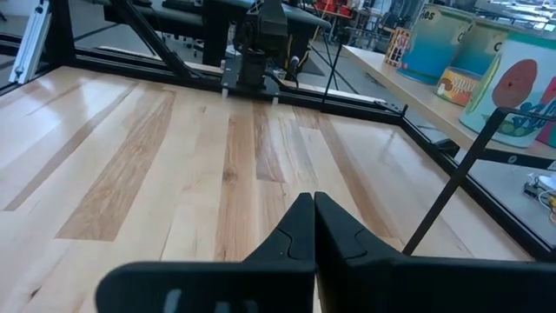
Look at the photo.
What's the z-distance of the point at column 29, row 34 from the camera? Use inches.
~18.0 in
depth from camera for the point at column 340, row 215
Use inches.
~3.3 in
Depth reading at the point at column 429, row 111? Use inches.
~11.7 in
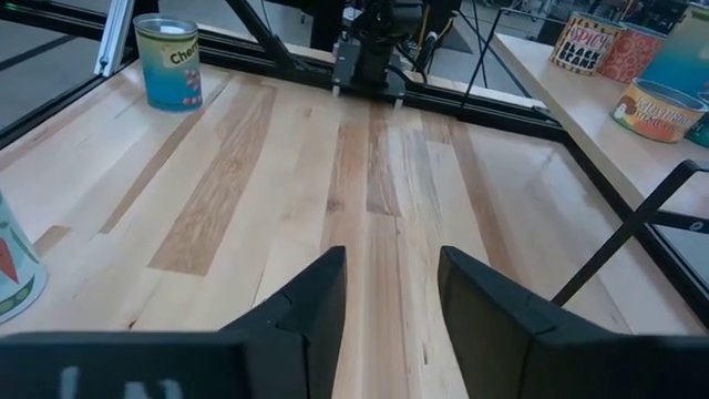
What's the z-distance of the point at column 377, row 145 from the camera? Use inches.
~19.8 in
depth from camera for the point at column 521, row 124
Use inches.
~24.8 in
Depth reading at the point at column 506, row 103? Use inches.
~26.4 in
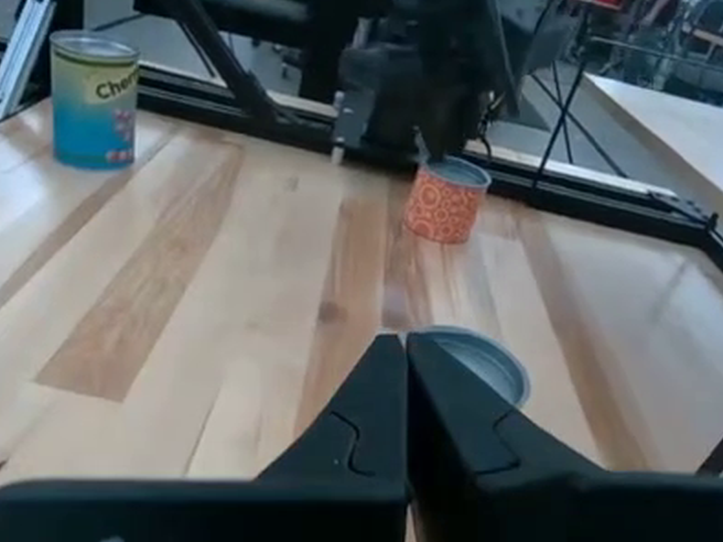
What's the z-distance of the point at column 332, row 156 from the camera? Use inches.
~24.8 in
depth from camera for the point at column 238, row 317
Use inches.
~14.8 in
Depth reading at the point at column 2, row 478? Use inches.
~9.7 in
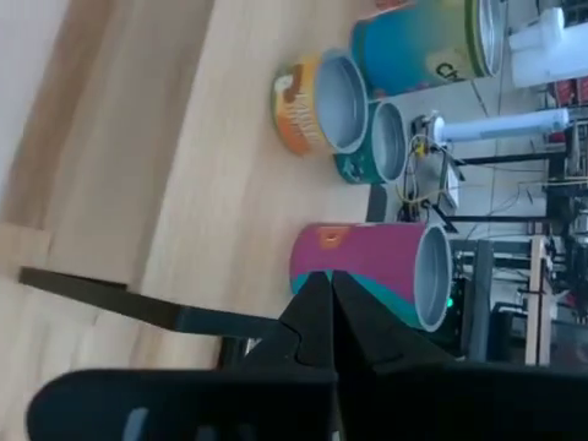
What's the z-distance of the point at column 326, row 114 from the camera? Use inches.
~9.4 in
depth from camera for the point at column 527, row 199
Use inches.
~103.0 in
Depth reading at the point at column 282, row 135? Use inches.
~9.6 in
